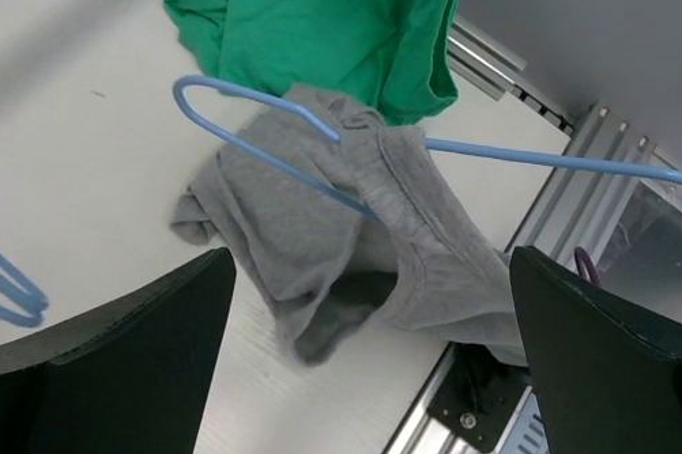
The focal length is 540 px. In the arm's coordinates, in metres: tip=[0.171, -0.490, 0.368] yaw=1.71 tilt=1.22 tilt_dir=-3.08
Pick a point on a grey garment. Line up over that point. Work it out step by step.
Grey garment: at (323, 264)
Going straight down, the gripper lands at: (292, 343)
Error right in the image ~ 0.025 m
Error up in the image ~ 0.073 m
Image right, in the arm's axes = (cos(yaw), sin(yaw)) = (cos(1.71), sin(1.71)) = (-0.139, 0.990)
Image up, in the arm's axes = (-sin(yaw), cos(yaw)) = (-0.990, -0.139)
Move = error right * image right + error up * image up = 0.025 * (-0.139, 0.990) + 0.073 * (-0.990, -0.139) = (-0.076, 0.015) m
Goal = tip + move = (0.171, -0.490) + (-0.076, 0.015) = (0.095, -0.475) m
Length of the move = sqrt((-0.076)**2 + 0.015**2) = 0.077 m
Lined up to begin with (within 0.02 m)? 0.077 >= 0.02, so no
